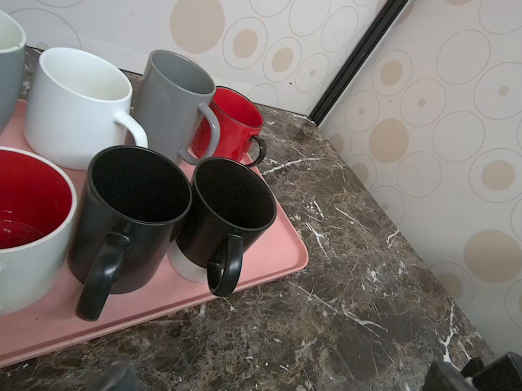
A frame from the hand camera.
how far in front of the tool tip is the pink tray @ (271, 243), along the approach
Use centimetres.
around 30.4 cm
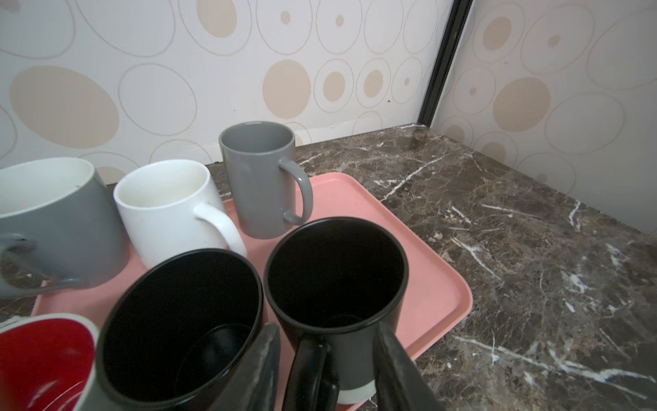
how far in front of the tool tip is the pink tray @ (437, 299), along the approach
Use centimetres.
around 11.6 cm
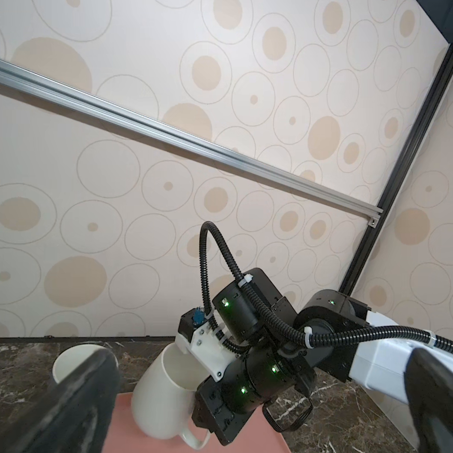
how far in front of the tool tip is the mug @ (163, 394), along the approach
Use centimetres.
around 18.0 cm
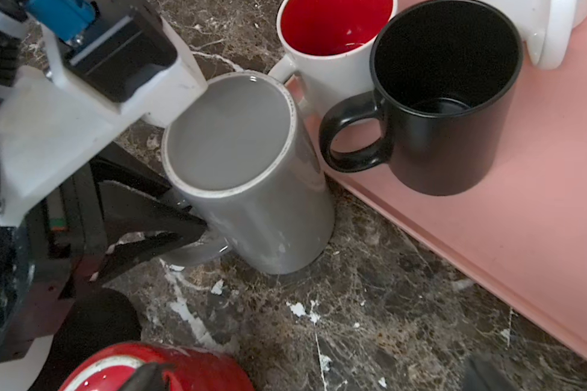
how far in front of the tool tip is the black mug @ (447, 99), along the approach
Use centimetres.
around 23.1 cm
